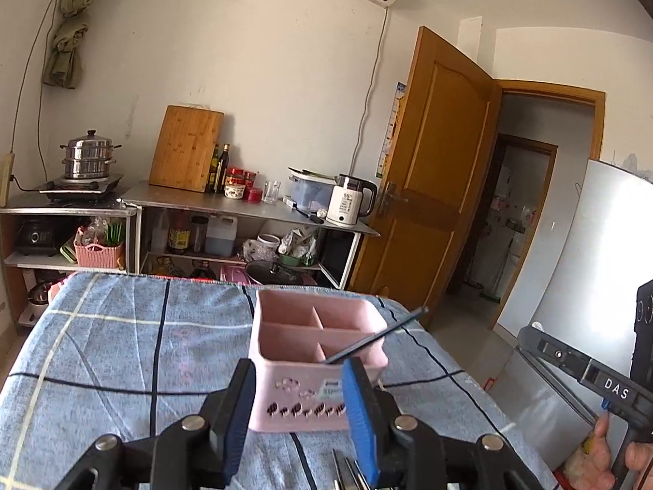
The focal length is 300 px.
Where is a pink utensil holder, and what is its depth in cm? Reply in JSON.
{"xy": [297, 329], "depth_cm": 32.0}
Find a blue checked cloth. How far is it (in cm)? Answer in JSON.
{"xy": [79, 381], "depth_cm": 28.9}
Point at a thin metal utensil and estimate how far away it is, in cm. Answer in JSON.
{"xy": [375, 337], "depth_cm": 26.6}
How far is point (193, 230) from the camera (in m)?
1.471
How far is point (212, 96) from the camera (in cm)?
128.1
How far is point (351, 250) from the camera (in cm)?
145.0
